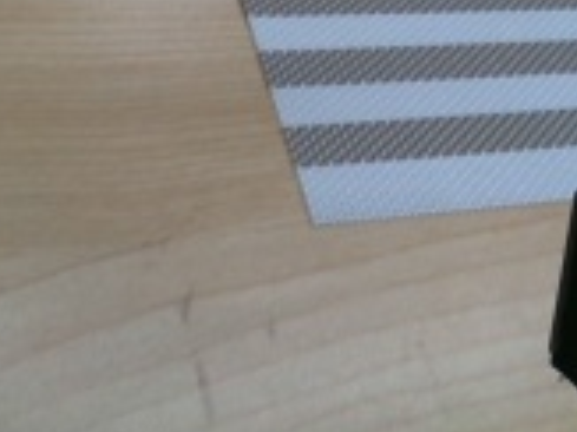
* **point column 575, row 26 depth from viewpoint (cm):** 22.4
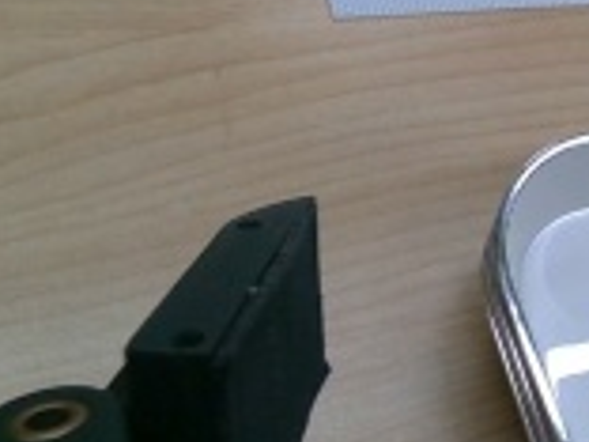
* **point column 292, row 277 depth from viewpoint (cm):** 9.1
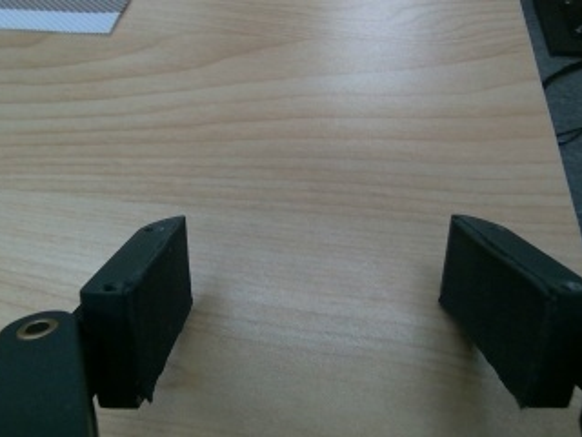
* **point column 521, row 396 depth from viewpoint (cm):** 6.8
